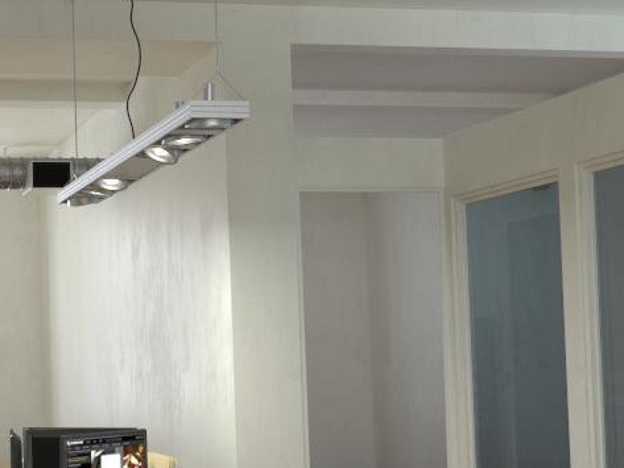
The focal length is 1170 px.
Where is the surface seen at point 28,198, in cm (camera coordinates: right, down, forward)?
(-369, -51, 1533)

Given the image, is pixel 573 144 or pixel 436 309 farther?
pixel 436 309

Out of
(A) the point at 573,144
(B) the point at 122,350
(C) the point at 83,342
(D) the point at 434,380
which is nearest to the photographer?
(A) the point at 573,144

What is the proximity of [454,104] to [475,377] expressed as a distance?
432cm

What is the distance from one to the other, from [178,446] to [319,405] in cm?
680

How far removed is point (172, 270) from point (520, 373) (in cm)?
298

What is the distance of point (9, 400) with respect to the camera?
14918 mm

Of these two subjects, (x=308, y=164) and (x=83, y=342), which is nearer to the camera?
(x=308, y=164)

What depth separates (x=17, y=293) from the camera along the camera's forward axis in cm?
1513

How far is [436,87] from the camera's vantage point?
1278cm

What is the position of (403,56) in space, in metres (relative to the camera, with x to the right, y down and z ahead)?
(0.77, -1.60, 11.35)

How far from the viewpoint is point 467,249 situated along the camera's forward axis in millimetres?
9643

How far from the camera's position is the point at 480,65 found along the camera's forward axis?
12.0m

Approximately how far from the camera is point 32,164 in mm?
11010

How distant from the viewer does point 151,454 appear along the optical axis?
890 cm

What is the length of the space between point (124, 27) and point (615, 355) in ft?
13.3

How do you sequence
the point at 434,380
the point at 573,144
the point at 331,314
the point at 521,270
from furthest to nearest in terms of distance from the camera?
the point at 331,314
the point at 434,380
the point at 521,270
the point at 573,144

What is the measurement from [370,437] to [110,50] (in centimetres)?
924

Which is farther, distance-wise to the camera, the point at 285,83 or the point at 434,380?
the point at 434,380

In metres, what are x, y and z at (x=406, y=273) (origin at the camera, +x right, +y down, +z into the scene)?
(1.19, 0.53, 16.29)

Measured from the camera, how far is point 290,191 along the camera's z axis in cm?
927

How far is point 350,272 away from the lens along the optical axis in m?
17.1

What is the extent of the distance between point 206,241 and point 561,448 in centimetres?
297
